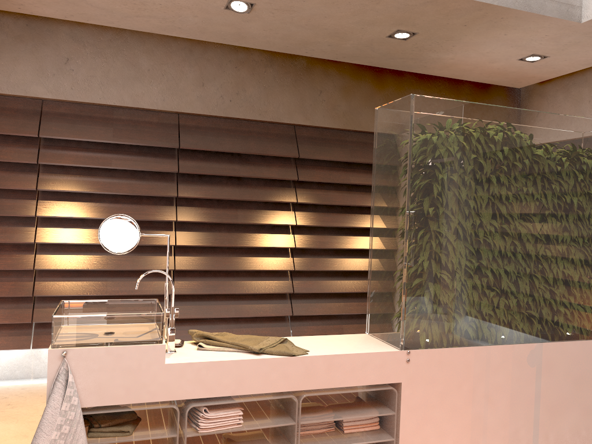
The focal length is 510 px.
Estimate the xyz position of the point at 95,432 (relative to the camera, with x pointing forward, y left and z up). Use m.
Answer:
(2.02, 0.79, -0.83)

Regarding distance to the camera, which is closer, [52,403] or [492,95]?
[52,403]

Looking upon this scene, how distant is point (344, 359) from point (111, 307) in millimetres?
1073

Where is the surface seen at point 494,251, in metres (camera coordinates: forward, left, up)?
(2.56, -0.99, -0.15)

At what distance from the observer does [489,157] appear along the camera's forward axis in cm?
254

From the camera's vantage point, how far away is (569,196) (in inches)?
107

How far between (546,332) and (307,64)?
9.27 feet

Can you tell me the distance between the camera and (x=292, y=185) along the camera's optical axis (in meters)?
4.35

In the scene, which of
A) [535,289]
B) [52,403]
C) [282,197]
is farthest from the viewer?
[282,197]

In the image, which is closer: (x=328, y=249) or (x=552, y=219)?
(x=552, y=219)

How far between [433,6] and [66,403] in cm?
282

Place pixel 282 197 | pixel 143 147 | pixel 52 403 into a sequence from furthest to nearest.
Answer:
pixel 282 197 → pixel 143 147 → pixel 52 403

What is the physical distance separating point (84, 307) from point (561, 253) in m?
2.39

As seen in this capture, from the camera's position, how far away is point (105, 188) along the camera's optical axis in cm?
380

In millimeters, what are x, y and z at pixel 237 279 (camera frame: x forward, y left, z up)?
(4192, 480, -470)

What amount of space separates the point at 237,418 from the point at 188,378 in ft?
0.94

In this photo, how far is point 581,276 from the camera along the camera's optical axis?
2757 mm

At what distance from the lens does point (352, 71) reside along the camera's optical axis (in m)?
4.51

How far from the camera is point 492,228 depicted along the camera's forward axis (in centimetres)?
256

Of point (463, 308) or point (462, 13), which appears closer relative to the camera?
point (463, 308)

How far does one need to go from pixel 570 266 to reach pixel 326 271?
2136 millimetres

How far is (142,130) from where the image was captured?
392cm

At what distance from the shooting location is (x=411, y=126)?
239 cm
